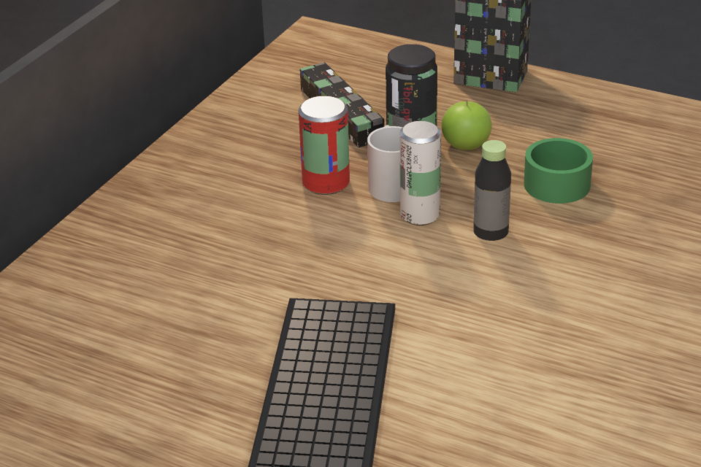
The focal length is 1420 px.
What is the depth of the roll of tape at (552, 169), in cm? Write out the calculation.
Real size ~ 8.8 cm
Edge pixels: (524, 168), (590, 172)
Size in pixels = sqrt((590 - 524)**2 + (172 - 168)**2) = 66 px
Distance from the camera = focal length * real size / size in pixels = 1420 * 8.8 / 66 = 189.3 cm
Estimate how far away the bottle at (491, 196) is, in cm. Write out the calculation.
Real size ~ 13.6 cm
Edge pixels: (490, 240), (494, 140)
Size in pixels = sqrt((494 - 490)**2 + (240 - 140)**2) = 100 px
Distance from the camera = focal length * real size / size in pixels = 1420 * 13.6 / 100 = 193.1 cm
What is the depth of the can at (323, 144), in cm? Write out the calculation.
Real size ~ 13.3 cm
Edge pixels: (322, 96), (325, 194)
Size in pixels = sqrt((325 - 322)**2 + (194 - 96)**2) = 98 px
Distance from the camera = focal length * real size / size in pixels = 1420 * 13.3 / 98 = 192.7 cm
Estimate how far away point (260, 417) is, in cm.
156.9
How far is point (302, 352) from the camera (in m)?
1.650
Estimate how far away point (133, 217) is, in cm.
191.6
